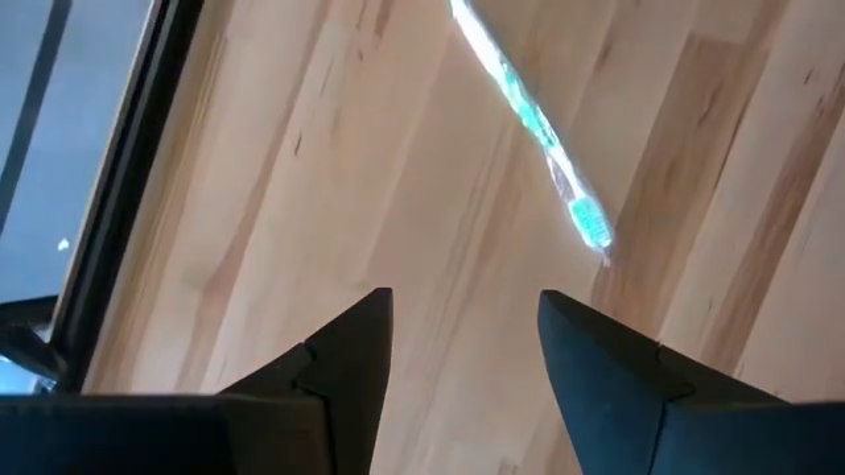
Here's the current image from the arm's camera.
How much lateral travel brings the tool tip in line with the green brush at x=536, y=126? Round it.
My estimate is 6 cm to the right.

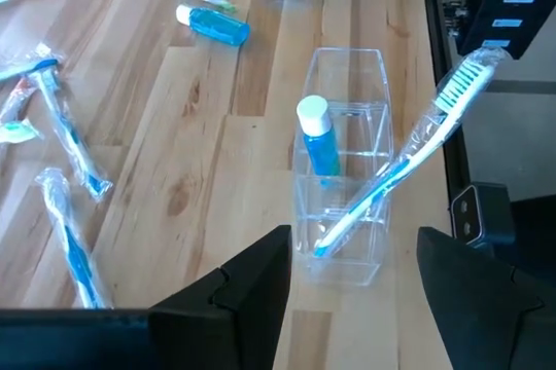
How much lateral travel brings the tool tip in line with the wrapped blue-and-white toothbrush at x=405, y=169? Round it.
My estimate is 4 cm to the right.

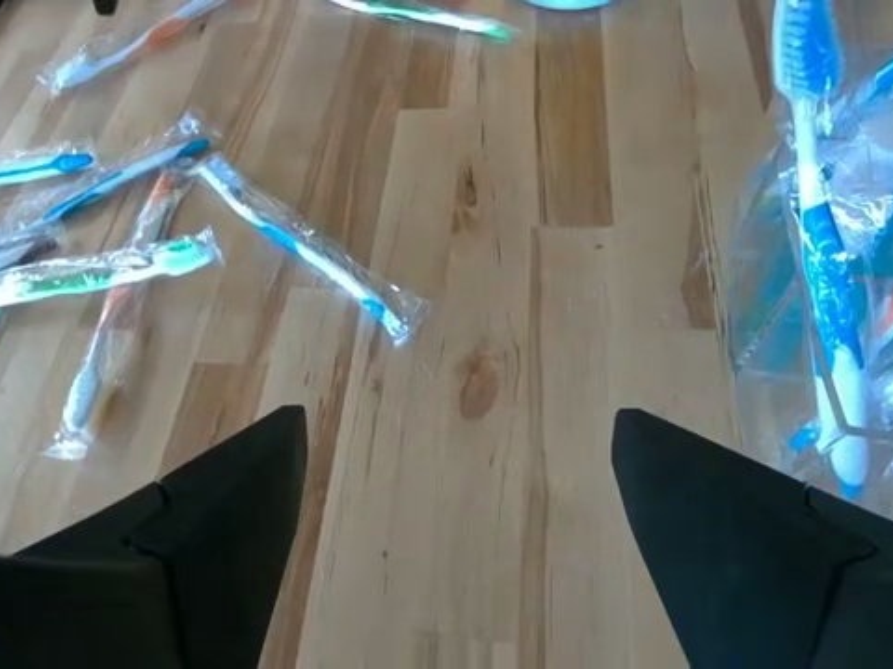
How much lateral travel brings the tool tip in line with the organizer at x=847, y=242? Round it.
My estimate is 13 cm to the right.

